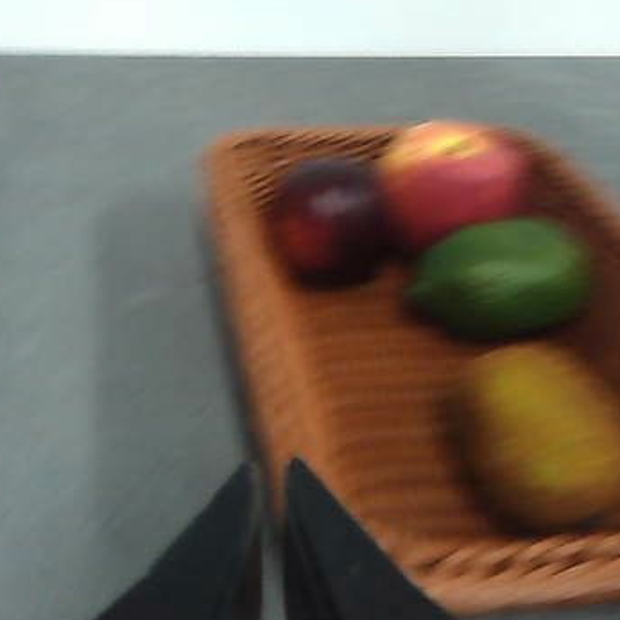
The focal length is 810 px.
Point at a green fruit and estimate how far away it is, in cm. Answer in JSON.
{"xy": [500, 278], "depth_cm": 36.0}
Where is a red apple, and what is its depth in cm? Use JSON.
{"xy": [448, 172], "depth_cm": 39.6}
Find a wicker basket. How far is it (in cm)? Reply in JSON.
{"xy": [344, 377], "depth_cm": 36.2}
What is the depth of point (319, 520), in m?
0.101
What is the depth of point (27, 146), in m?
0.548
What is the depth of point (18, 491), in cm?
30.9
